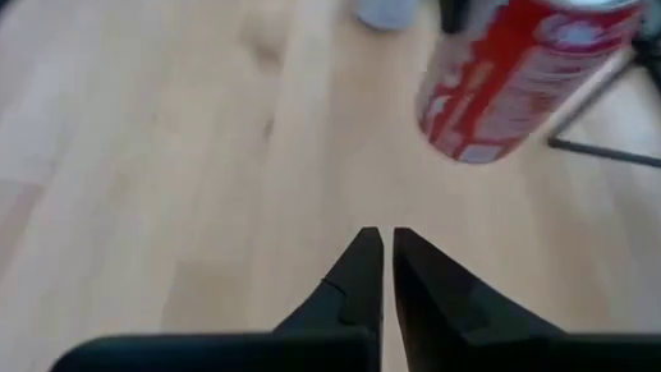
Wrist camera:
1. Can you tell how far point (x=8, y=279) is from the camera?
246 mm
2. Estimate the distance between the camera and the tilted red can at (x=524, y=58).
137 mm
3. Which sits in front relative to the camera, point (x=396, y=0) or point (x=578, y=58)?
point (x=578, y=58)
4. What's the camera's distance to point (x=302, y=49)?
412 mm
5. Is point (x=506, y=54) more remote from the camera than point (x=147, y=79)? Answer yes or no.
no
6. Would you say point (x=72, y=274) sits under 100 mm away from the camera? Answer yes or no.
no
